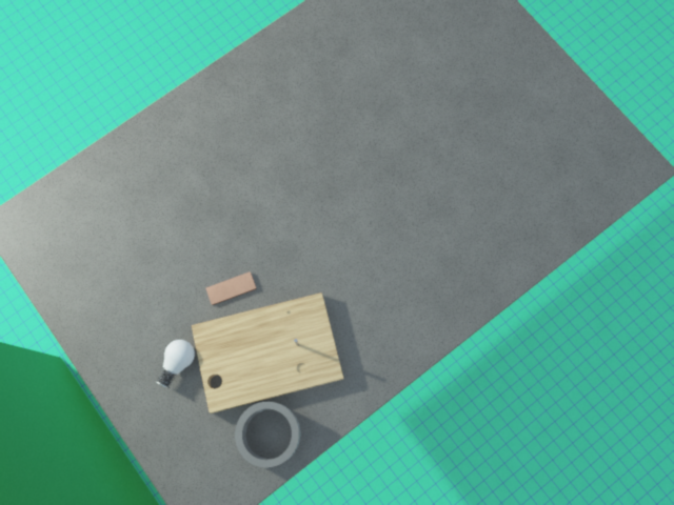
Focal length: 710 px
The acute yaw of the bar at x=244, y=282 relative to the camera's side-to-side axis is 21°.
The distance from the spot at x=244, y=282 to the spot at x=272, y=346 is 120 mm.
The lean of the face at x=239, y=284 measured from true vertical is 90°.
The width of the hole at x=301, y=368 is 17 mm.
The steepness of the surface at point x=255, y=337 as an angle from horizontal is 0°.
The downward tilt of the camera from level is 76°.
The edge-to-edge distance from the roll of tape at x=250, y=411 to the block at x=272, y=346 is 5 mm.
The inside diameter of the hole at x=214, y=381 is 24 mm.
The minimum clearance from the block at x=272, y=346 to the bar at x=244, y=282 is 28 mm.
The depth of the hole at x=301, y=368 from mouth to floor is 3 mm.
